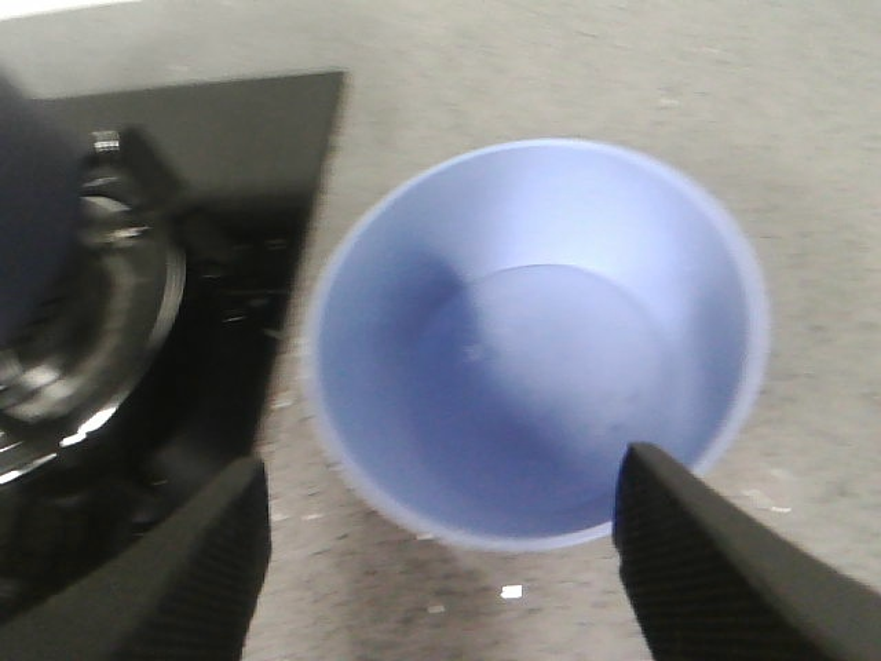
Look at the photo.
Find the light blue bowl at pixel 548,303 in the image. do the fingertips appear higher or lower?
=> Lower.
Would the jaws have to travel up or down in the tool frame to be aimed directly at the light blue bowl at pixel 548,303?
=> down
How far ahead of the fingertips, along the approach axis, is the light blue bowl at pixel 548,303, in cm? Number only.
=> 17.1
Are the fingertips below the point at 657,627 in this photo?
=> No.
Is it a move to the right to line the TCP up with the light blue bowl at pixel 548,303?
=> Yes.
